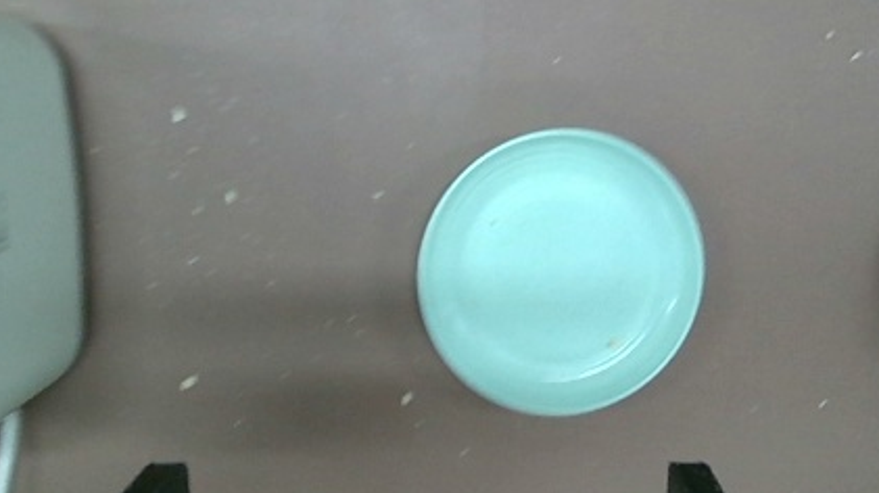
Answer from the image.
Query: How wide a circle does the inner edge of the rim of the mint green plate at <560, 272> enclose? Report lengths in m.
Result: 0.183
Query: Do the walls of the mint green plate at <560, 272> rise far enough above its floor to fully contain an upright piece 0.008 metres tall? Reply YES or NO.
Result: YES
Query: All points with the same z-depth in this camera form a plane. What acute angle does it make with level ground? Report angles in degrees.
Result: 9
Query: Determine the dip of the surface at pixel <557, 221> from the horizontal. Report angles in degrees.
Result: 1
